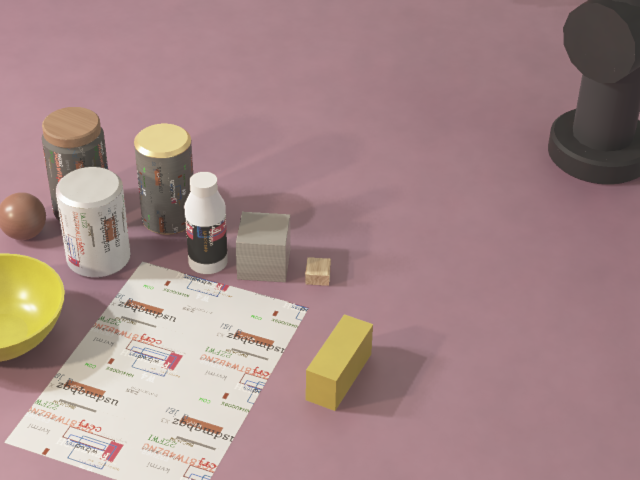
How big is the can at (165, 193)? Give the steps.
Real span ≈ 13.4 cm
Endpoints: (161, 124), (168, 234)
Span in pixels = √((168 - 161)² + (234 - 124)²) = 110 px
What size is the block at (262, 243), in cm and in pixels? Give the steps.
Real span ≈ 7.7 cm
Endpoints: (262, 213), (262, 280)
Span in pixels = 280 - 213 = 67 px
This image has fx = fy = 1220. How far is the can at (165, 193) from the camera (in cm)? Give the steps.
Depth = focal length × real span / span in pixels = 1220 × 13.4 / 110 = 148.6 cm
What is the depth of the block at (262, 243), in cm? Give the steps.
Depth = focal length × real span / span in pixels = 1220 × 7.7 / 67 = 140.2 cm
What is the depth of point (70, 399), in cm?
126.6
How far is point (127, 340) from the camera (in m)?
1.333
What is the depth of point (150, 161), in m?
1.400
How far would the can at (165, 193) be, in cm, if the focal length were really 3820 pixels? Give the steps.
Depth = focal length × real span / span in pixels = 3820 × 13.4 / 110 = 465.3 cm
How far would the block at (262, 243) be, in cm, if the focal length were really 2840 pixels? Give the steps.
Depth = focal length × real span / span in pixels = 2840 × 7.7 / 67 = 326.4 cm
